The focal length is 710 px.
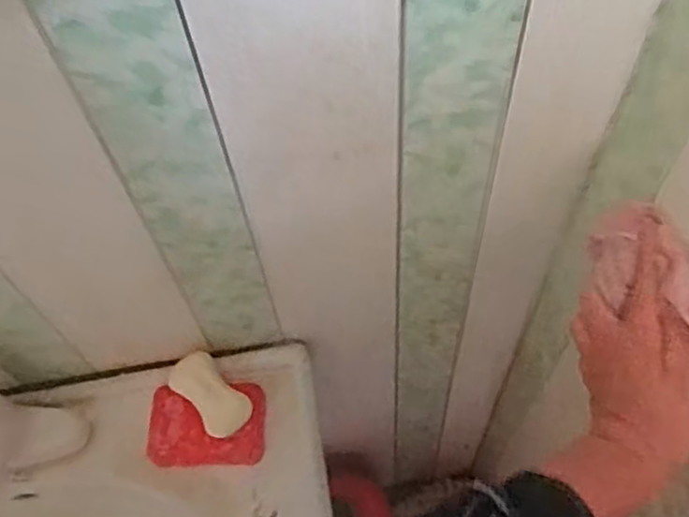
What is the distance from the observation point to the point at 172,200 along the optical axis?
1.754 ft

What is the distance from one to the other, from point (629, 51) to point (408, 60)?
15.1 cm

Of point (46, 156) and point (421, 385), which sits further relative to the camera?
point (421, 385)

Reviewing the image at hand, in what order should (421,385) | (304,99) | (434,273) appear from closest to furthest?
(304,99)
(434,273)
(421,385)

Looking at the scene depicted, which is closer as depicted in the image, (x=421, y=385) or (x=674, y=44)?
(x=674, y=44)

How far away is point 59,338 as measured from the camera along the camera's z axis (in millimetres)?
681

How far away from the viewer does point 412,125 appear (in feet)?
1.69

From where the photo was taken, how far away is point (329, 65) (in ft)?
1.50

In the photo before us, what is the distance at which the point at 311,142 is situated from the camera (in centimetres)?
51.5

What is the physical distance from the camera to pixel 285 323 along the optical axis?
0.73 metres

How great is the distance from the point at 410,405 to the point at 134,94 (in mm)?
688

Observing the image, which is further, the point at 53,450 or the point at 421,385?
the point at 421,385

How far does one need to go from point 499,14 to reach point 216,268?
1.094 feet

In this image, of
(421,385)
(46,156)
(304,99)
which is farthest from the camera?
(421,385)

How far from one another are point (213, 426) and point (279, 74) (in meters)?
0.38

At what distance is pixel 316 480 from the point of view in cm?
70.8

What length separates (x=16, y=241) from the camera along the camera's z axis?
56.6 cm

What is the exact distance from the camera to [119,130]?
0.47 m

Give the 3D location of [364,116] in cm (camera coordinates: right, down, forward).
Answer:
(1.4, -9.9, 49.9)

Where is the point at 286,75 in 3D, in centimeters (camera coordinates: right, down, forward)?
(-3.7, -11.7, 45.7)

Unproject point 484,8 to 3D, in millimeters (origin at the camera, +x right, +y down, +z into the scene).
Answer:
(83, -149, 425)

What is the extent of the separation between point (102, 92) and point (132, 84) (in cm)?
2.0

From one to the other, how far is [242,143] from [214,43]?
94 millimetres
